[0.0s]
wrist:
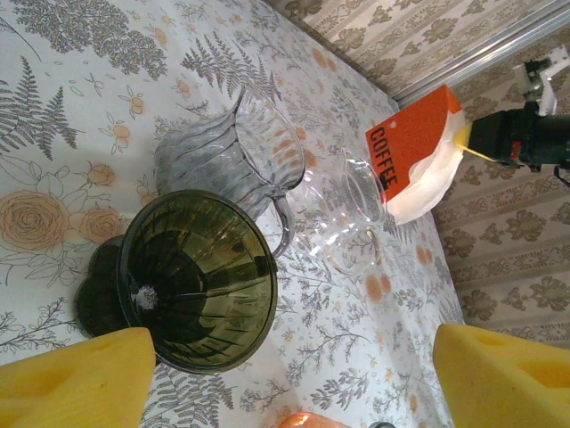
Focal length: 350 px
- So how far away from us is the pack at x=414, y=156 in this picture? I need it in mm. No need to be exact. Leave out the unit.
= 464
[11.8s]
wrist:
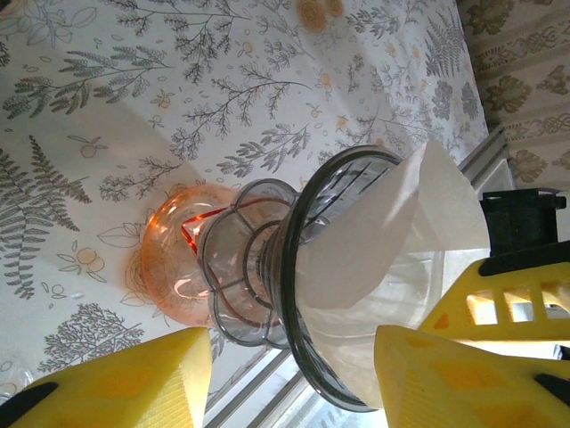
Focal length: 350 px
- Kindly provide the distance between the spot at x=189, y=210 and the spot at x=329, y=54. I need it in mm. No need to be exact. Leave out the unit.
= 229
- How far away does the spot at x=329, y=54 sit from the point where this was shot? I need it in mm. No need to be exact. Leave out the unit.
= 365
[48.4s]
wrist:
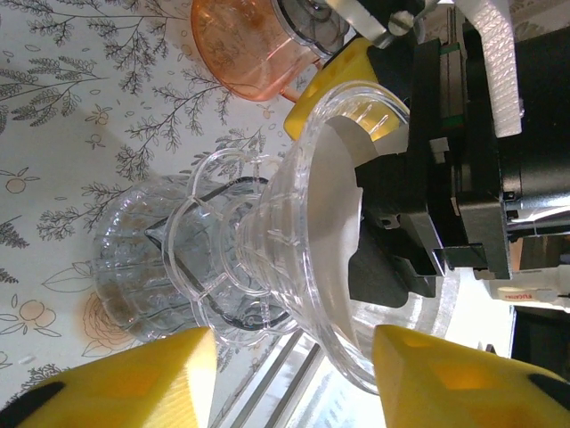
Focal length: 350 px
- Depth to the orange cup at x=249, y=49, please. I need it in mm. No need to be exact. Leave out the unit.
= 322
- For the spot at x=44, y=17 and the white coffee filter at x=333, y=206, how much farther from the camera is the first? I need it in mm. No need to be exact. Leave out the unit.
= 100
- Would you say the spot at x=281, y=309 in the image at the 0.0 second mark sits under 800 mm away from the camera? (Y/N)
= Y.
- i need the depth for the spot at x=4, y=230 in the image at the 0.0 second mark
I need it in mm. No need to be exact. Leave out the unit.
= 202
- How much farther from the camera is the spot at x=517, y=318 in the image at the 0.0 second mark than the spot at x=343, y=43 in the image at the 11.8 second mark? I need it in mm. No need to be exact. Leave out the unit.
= 330
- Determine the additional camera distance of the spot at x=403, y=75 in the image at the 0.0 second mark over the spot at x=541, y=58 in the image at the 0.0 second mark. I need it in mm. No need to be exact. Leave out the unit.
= 443
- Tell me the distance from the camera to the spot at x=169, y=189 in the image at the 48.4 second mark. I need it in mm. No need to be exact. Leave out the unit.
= 246
